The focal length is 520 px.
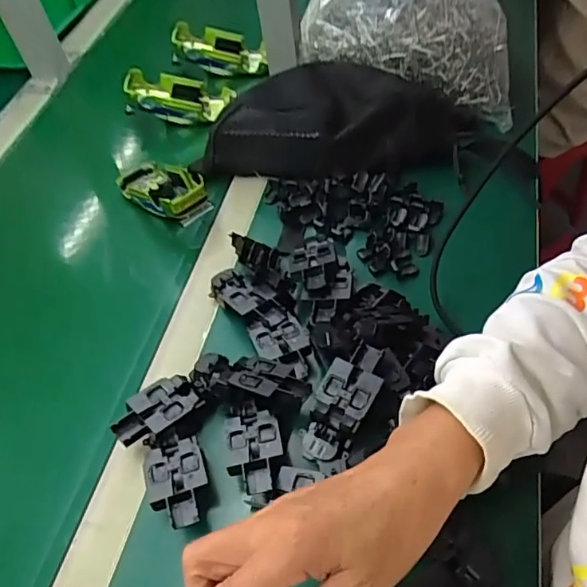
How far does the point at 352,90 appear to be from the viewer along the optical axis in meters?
0.64

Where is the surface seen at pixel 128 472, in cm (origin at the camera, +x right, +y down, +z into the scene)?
(-13.0, 14.2, 40.5)

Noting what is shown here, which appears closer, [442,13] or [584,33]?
[442,13]

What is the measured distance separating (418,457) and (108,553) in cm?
25.4

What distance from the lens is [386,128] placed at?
610mm

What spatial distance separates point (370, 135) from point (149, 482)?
1.397ft

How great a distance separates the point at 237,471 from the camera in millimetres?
378

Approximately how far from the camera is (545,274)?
333 mm

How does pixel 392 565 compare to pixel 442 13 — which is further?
pixel 442 13

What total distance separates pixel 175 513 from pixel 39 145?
631mm

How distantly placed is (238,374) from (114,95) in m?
0.62

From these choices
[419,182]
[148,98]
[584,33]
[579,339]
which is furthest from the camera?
[584,33]

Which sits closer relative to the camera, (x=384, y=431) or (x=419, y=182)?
(x=384, y=431)

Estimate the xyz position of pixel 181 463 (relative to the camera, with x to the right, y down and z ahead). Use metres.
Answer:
(-0.084, 0.130, 0.386)

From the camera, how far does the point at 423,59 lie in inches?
25.89

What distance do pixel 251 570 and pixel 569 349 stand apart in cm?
22.0

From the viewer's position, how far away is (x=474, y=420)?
0.26 meters

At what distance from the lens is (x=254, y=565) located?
0.728ft

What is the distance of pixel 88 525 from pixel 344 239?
0.35 meters

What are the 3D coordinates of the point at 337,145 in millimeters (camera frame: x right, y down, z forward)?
(50, -149, 598)

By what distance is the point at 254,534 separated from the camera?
0.24 m

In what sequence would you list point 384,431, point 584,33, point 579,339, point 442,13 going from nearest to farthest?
1. point 579,339
2. point 384,431
3. point 442,13
4. point 584,33

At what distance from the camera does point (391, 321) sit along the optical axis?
1.413ft
